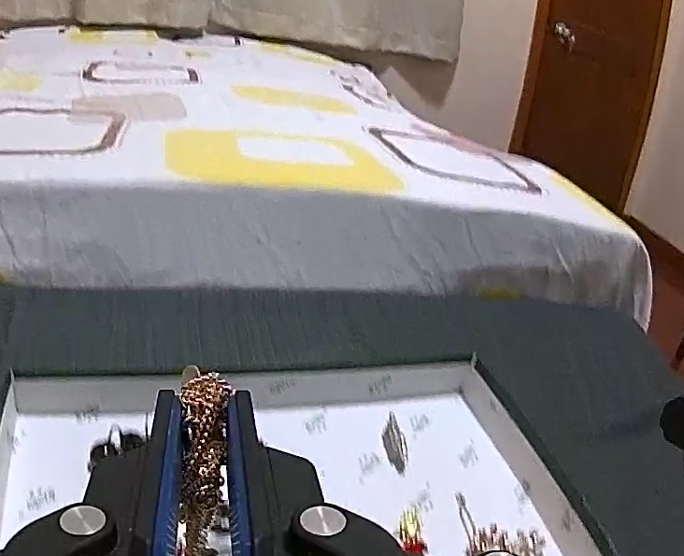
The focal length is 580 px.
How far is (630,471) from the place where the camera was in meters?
0.391

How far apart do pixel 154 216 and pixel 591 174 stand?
2443 millimetres

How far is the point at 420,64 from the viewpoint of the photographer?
2.013 m

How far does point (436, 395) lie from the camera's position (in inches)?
16.82

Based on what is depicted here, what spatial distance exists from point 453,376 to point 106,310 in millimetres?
292

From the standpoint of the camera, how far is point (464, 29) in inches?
78.69

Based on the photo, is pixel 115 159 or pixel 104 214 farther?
pixel 115 159

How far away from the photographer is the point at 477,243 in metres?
0.628

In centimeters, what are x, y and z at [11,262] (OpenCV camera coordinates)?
(-31.0, -1.5, 48.2)

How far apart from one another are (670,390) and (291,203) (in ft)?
1.417

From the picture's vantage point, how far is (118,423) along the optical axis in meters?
0.333

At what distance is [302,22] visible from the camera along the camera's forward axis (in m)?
1.741

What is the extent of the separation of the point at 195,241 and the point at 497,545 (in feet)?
1.242

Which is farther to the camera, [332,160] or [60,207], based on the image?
[332,160]

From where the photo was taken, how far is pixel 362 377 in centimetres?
39.5

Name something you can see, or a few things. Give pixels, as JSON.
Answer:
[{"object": "tangled gold-coloured chain", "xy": [203, 460]}]

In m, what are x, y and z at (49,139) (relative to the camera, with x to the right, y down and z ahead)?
(-0.339, -0.166, 0.604)

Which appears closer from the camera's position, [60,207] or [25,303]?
[25,303]
